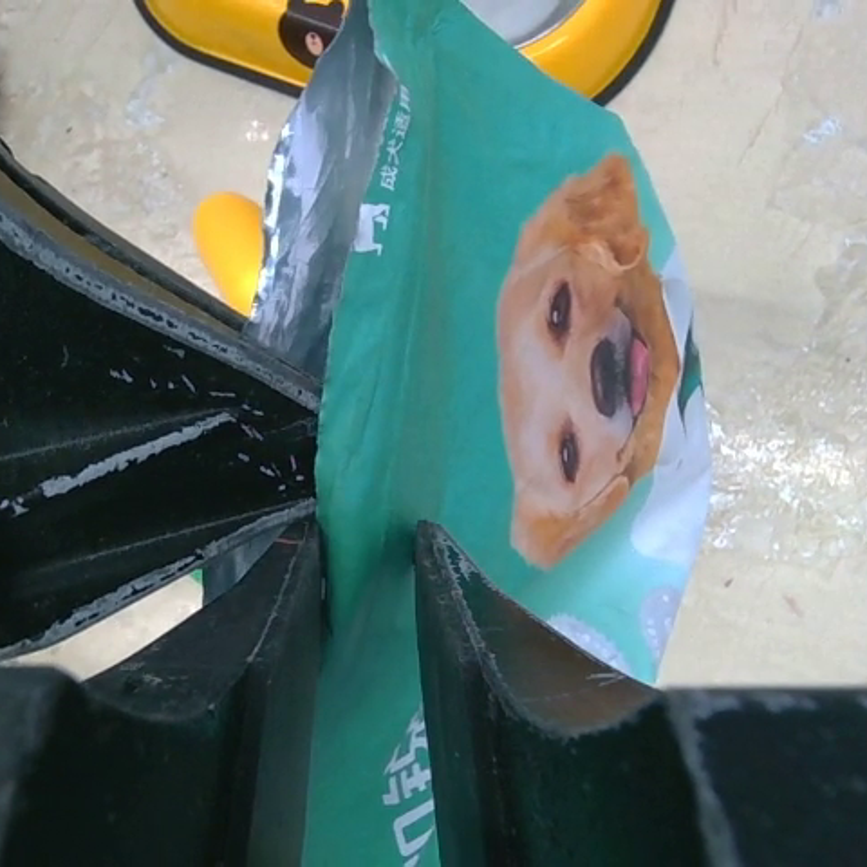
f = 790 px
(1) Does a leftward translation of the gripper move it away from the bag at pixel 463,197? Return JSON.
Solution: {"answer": true}
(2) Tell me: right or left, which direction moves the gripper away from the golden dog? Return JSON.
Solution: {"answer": "left"}
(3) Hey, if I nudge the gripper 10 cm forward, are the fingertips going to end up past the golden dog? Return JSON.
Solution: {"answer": true}
